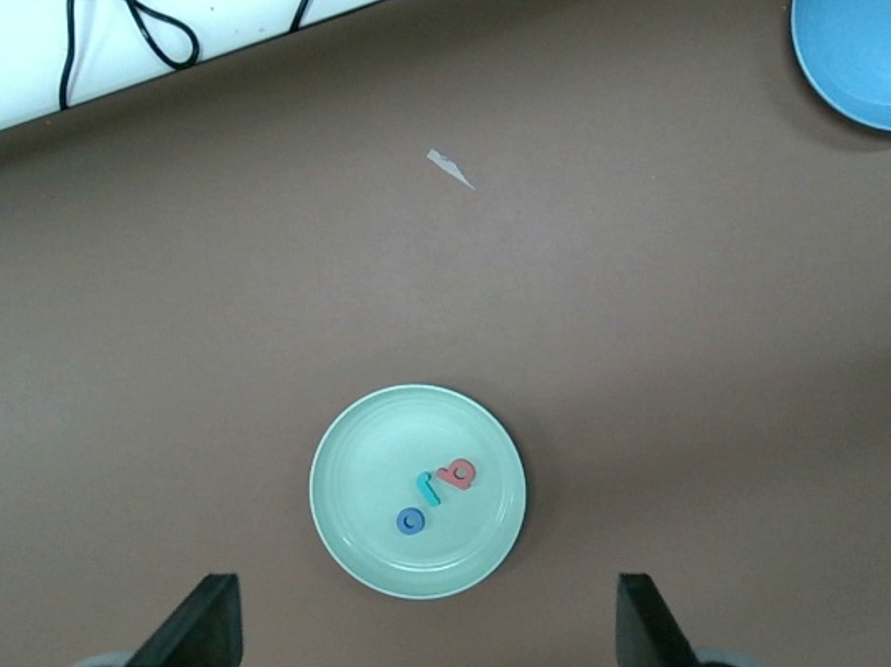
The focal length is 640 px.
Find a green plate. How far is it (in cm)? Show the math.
Pixel: (397, 433)
Opposite edges: (310, 492), (524, 492)
Size in the image = 524 - 310 = 214 px
Actual size ≈ 19.6 cm
Depth = focal length × actual size / size in the image = 640 × 19.6 / 214 = 58.6 cm
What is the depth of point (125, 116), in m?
0.603
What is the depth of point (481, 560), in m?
0.581
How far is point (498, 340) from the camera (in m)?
0.589
